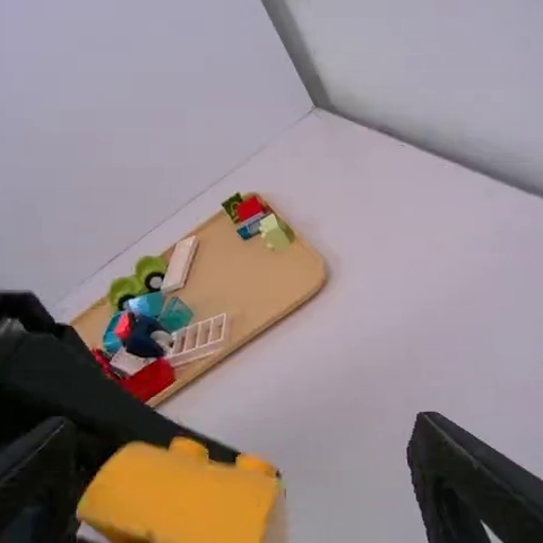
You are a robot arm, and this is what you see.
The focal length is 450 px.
> Before grasping the yellow block, should you move the gripper right? Yes or no?
no
> Depth estimate for the yellow block, please. Measure in metres.
0.076 metres
